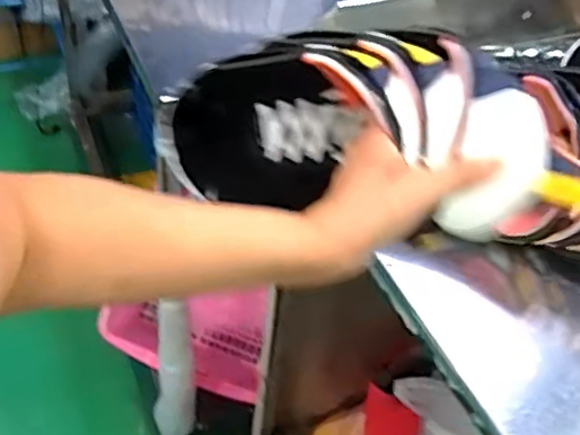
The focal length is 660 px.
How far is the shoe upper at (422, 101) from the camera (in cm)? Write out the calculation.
Endpoints: (162, 96), (551, 157)
Physical size ≈ 29.9 cm
Size in pixels = √((551 - 162)² + (157 - 96)²) = 394 px
Depth = focal length · physical size / size in pixels = 660 · 29.9 / 394 = 50.1 cm
